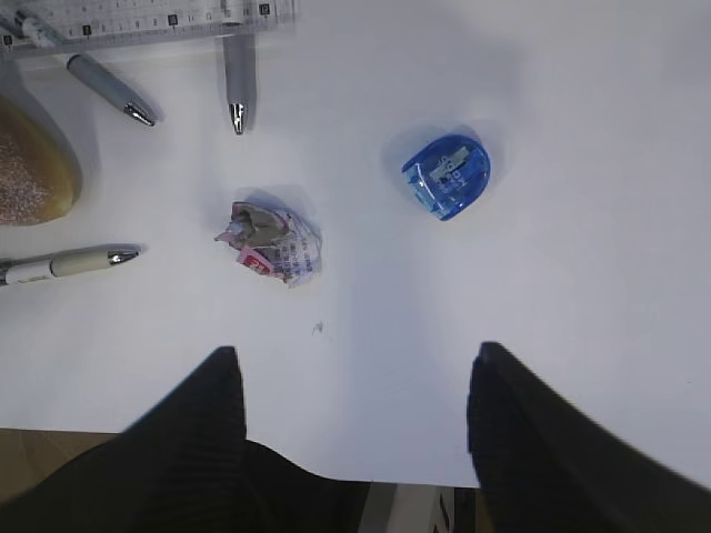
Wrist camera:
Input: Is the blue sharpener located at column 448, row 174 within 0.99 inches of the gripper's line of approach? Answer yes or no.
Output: no
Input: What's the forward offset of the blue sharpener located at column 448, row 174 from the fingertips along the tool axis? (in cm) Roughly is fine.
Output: 16
